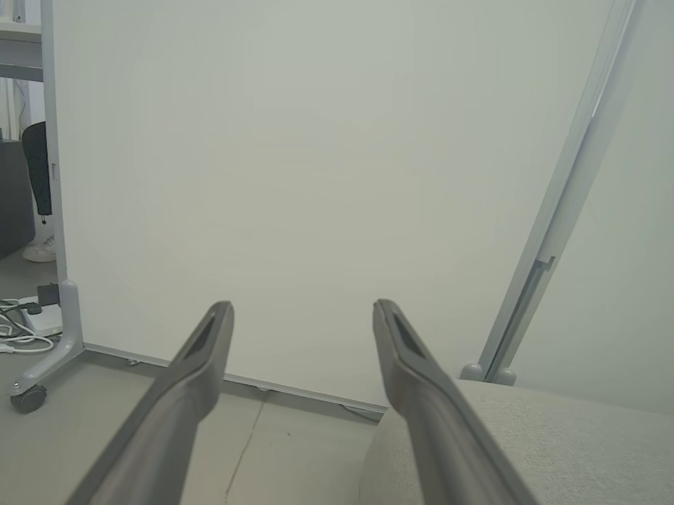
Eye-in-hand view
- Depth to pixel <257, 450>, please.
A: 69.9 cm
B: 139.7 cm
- A: 69.9 cm
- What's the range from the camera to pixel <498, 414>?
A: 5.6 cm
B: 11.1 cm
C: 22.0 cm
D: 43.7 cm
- D: 43.7 cm
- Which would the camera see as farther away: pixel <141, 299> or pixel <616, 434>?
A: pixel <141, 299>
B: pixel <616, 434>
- A: pixel <141, 299>
